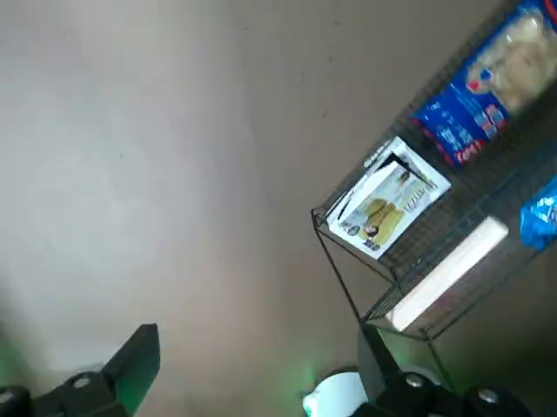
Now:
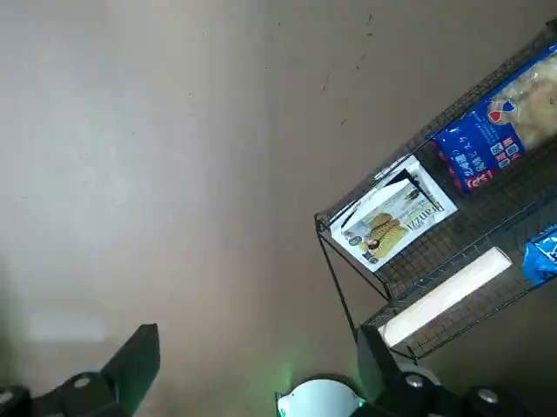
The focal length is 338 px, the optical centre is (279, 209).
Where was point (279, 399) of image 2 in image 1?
[304, 397]
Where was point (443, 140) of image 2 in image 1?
[426, 117]
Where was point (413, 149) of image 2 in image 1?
[398, 131]
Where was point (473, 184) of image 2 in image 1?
[464, 157]
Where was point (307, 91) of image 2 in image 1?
[284, 89]
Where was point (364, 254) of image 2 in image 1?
[364, 243]
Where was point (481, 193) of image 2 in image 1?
[473, 165]
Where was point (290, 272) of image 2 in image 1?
[294, 270]
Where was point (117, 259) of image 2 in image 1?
[122, 281]
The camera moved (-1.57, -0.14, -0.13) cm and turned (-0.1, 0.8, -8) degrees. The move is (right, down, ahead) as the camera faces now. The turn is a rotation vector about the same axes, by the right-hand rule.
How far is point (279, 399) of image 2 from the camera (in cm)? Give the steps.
Same point in image 1: (304, 397)
Lens distortion: small
Corrected for the turn = (304, 397) rotated by (0.1, -0.8, 8) degrees = (273, 397)
Parallax in x = 273 - 279 = -6 px, too small to triangulate
Depth by eye ≈ 70.0 cm
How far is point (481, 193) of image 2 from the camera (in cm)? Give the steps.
Same point in image 1: (473, 165)
Lens distortion: small
Corrected for the turn = (473, 165) rotated by (0.1, -0.8, 8) degrees = (471, 192)
Parallax in x = 471 - 481 = -10 px
Pixels from centre = 471 - 279 = 192 px
Depth = (focal length × move right - pixels from centre × move ahead) / parallax = (338 × (-1.57) - 192 × (-0.13)) / (-10) = (-530.66 - (-24.96)) / (-10) = -505.7 / (-10) = 50.6 cm
